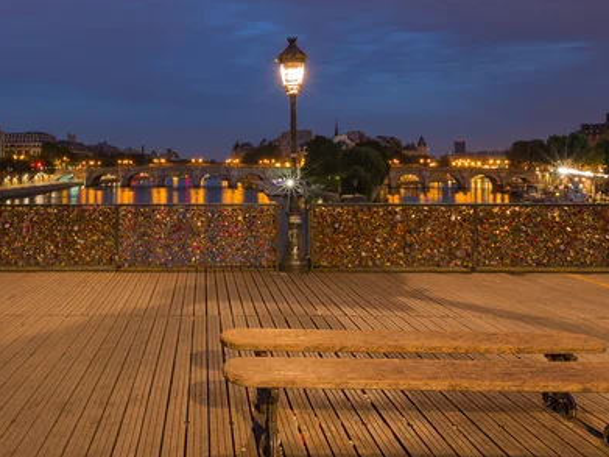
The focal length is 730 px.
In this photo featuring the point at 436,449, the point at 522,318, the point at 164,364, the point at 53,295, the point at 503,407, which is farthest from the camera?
the point at 53,295

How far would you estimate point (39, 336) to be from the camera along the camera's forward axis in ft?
24.2

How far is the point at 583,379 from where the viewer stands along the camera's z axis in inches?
162

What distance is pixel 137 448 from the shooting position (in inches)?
175

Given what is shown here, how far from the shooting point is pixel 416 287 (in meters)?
10.4

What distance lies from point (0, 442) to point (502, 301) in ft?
21.5

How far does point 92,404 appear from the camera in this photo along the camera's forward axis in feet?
17.2

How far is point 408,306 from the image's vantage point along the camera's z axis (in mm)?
8955

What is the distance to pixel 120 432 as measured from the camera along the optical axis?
4.70m

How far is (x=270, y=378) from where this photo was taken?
405 cm

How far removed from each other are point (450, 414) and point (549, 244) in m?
7.66

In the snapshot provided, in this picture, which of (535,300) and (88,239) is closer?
(535,300)

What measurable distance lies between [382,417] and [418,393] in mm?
671

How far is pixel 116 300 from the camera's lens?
9459mm

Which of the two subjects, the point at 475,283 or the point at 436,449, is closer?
the point at 436,449

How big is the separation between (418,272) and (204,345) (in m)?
5.69

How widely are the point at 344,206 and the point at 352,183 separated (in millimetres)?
58799

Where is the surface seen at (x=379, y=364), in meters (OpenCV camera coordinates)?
(0.45, 0.81, 4.37)

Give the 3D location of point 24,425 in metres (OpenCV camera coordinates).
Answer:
(-1.85, 1.29, 4.82)

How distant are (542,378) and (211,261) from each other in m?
8.50

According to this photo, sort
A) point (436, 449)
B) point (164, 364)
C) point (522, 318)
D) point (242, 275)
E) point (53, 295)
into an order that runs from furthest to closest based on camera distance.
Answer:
point (242, 275) → point (53, 295) → point (522, 318) → point (164, 364) → point (436, 449)

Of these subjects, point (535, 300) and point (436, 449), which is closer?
point (436, 449)

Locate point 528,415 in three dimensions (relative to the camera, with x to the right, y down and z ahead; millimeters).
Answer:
(1566, 1306, 5113)
